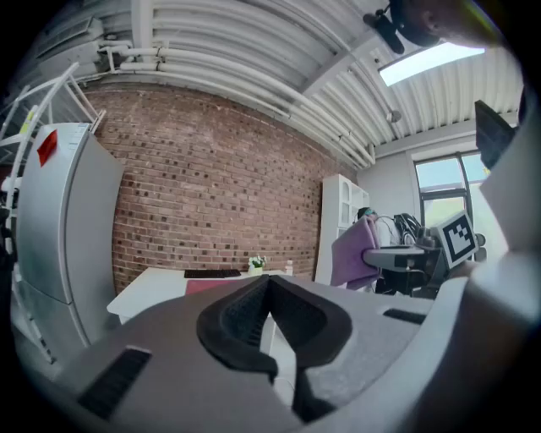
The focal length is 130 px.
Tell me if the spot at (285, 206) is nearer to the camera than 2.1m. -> Yep.
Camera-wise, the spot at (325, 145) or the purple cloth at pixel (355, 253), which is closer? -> The purple cloth at pixel (355, 253).
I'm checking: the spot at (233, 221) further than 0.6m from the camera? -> Yep.
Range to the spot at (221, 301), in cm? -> 6.5cm.
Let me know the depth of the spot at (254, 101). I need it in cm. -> 108.5cm.
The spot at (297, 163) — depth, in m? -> 1.487m.
